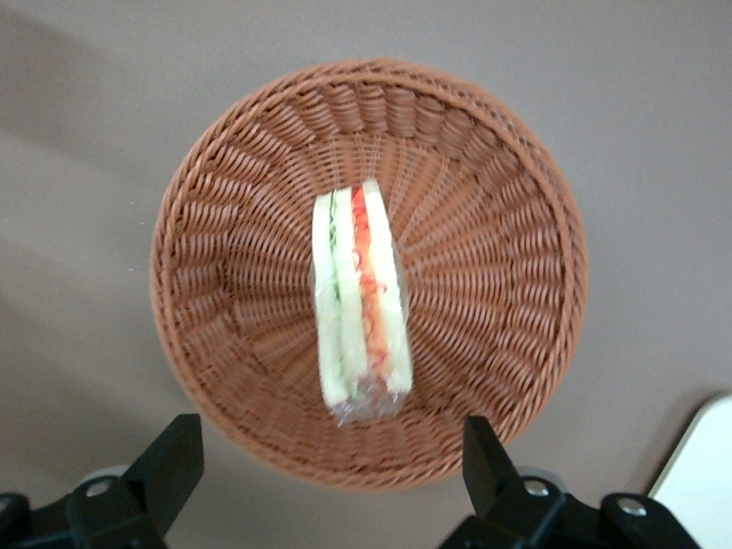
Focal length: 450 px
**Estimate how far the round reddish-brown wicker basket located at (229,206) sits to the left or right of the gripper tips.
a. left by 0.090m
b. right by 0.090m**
a

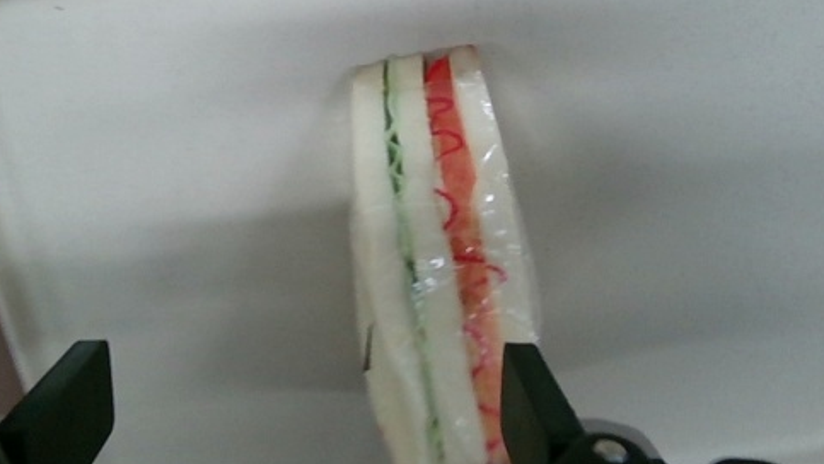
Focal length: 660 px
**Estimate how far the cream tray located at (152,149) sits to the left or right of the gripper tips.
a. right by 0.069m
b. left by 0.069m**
b

